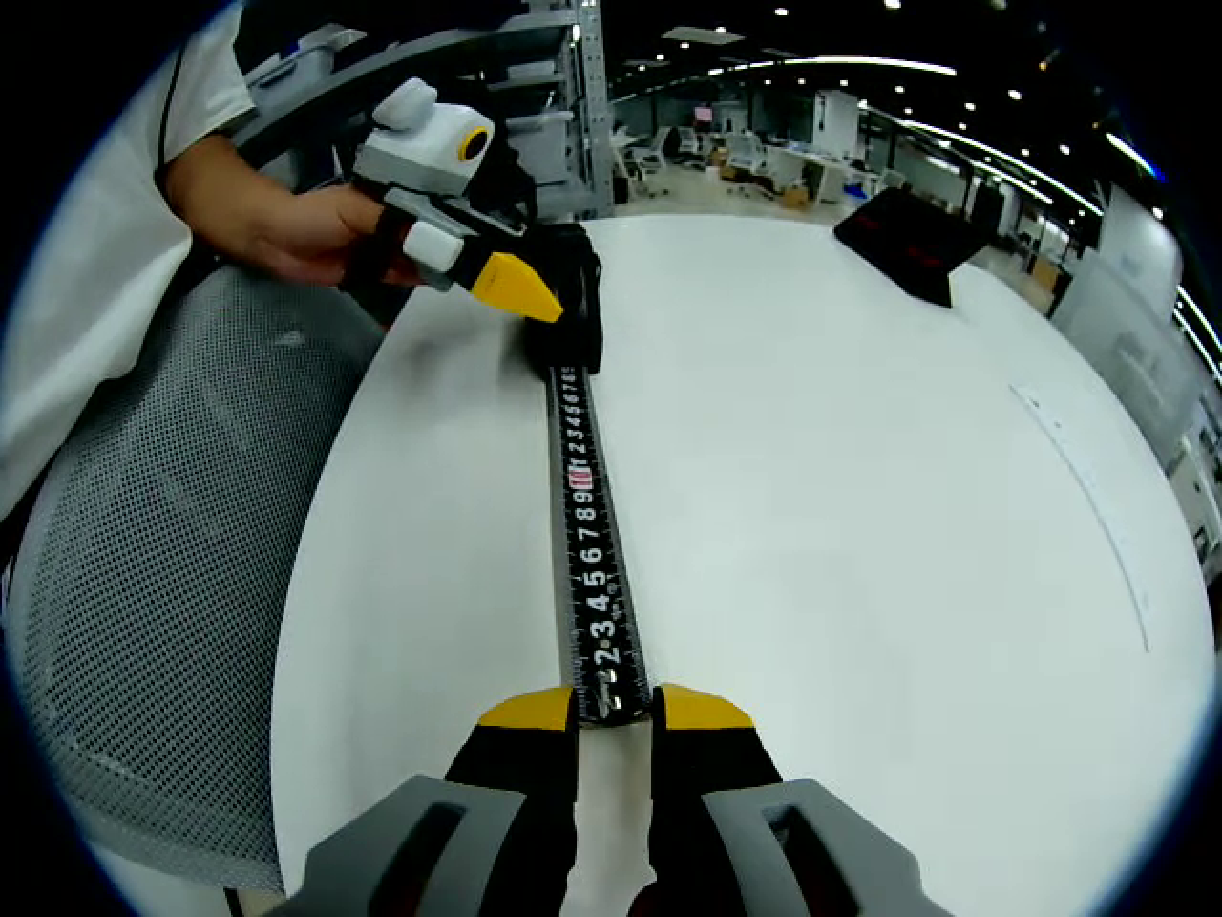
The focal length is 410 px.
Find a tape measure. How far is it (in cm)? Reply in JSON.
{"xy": [592, 577], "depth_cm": 14.6}
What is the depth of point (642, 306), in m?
0.288
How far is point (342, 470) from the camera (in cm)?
20.4
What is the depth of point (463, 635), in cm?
14.7
